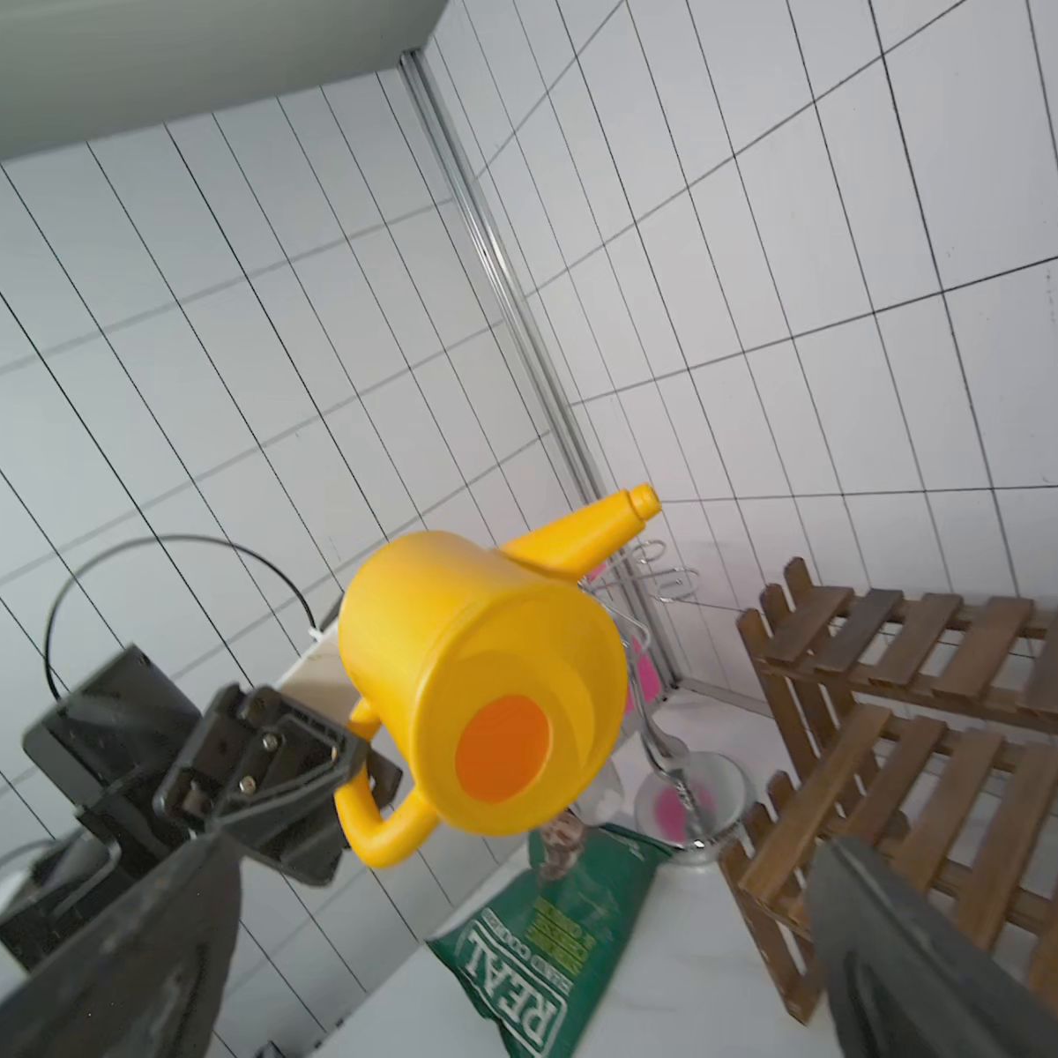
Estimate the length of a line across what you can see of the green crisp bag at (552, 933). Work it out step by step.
True span ≈ 14.5 cm
Edge pixels: (490, 901), (615, 965)
Apparent span = √((615 - 490)² + (965 - 901)²) = 140 px
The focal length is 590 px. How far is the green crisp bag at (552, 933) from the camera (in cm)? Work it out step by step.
Depth = focal length × true span / apparent span = 590 × 14.5 / 140 = 61.1 cm
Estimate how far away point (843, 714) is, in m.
0.55
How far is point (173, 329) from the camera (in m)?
0.66
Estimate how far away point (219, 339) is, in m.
0.69
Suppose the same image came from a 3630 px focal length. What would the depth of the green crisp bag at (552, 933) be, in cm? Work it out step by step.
Depth = focal length × true span / apparent span = 3630 × 14.5 / 140 = 376.0 cm
